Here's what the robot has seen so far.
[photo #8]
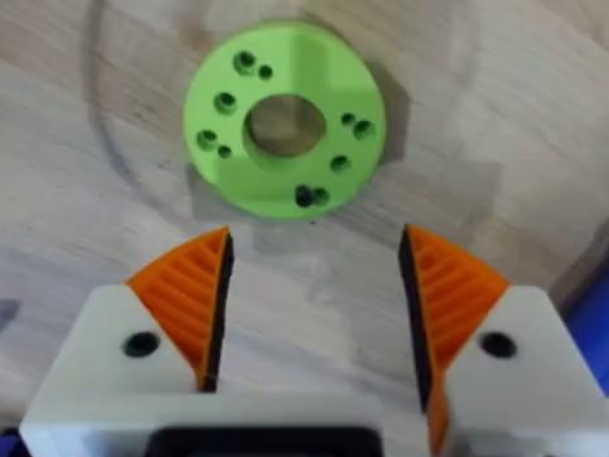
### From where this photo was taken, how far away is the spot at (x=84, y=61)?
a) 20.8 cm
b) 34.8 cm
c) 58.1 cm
a) 20.8 cm

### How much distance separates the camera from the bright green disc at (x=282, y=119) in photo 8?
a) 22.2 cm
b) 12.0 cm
a) 22.2 cm

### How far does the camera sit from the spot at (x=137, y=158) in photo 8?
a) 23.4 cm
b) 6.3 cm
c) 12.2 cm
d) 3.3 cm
a) 23.4 cm

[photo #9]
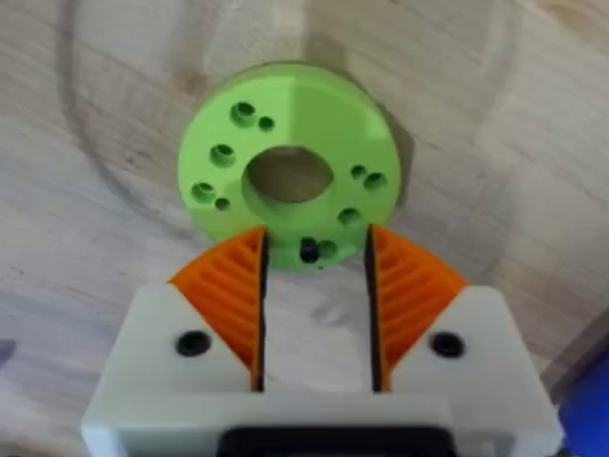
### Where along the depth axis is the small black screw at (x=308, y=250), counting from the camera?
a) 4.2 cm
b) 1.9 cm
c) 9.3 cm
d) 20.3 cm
d) 20.3 cm

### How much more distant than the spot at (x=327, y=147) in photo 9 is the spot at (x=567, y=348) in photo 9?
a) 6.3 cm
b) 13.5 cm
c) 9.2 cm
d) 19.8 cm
c) 9.2 cm

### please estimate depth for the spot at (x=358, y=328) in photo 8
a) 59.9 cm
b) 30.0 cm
b) 30.0 cm

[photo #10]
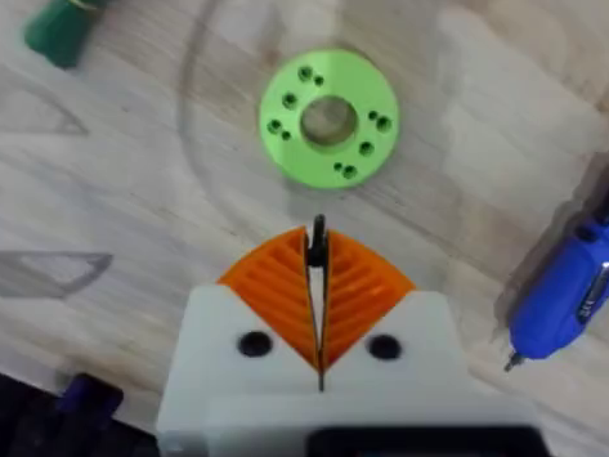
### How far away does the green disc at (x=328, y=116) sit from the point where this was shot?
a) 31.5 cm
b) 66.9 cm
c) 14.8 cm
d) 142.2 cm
a) 31.5 cm

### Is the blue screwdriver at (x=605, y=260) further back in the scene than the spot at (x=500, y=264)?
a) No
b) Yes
a) No

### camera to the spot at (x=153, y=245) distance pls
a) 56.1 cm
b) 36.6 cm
b) 36.6 cm

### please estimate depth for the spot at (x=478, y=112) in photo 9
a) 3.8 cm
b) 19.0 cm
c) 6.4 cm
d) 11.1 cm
b) 19.0 cm

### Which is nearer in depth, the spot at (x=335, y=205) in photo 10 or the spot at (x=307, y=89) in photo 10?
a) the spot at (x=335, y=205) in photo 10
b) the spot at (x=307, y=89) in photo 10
b) the spot at (x=307, y=89) in photo 10

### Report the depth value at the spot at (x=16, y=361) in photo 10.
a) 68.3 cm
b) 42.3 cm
b) 42.3 cm

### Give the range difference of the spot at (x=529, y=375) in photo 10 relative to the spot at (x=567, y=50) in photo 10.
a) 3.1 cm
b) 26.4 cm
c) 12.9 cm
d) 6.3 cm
c) 12.9 cm

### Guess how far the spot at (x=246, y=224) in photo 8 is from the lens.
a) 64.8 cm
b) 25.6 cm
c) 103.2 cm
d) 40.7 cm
b) 25.6 cm

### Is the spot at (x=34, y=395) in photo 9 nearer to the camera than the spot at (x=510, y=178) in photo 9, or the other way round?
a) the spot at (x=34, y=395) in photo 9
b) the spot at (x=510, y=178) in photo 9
b) the spot at (x=510, y=178) in photo 9

